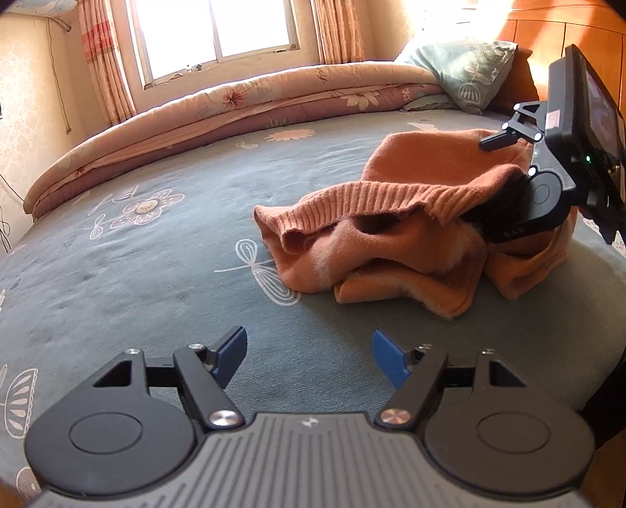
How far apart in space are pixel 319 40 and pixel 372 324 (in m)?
2.544

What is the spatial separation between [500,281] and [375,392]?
0.481ft

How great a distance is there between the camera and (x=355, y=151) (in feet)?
1.974

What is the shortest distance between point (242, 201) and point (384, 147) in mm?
263

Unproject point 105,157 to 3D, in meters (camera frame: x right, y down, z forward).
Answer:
(-0.767, -0.401, 0.845)

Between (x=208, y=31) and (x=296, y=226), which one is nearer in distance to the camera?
(x=296, y=226)

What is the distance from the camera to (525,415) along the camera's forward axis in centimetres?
5.0

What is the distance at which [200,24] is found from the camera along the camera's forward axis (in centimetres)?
177.0

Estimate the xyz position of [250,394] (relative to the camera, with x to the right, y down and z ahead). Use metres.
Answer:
(-0.044, 0.098, 0.201)

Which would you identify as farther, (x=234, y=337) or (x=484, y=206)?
(x=484, y=206)

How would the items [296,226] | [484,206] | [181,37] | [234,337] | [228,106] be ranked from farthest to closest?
[181,37] → [228,106] → [296,226] → [484,206] → [234,337]

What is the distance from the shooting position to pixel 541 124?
6.98 inches

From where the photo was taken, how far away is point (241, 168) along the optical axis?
0.619m

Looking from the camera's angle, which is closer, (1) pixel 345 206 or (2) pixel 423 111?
(1) pixel 345 206

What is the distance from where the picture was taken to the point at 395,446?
0.050 metres

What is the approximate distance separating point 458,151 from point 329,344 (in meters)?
0.243

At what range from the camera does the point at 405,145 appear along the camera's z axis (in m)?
0.281

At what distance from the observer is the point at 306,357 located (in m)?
0.221

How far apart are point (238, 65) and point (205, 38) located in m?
0.438

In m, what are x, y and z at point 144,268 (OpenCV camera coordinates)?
(-0.226, 0.006, 0.355)

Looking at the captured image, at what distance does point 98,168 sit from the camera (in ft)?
2.788

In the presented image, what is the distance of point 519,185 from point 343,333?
193 mm

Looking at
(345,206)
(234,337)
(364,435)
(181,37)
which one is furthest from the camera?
(181,37)
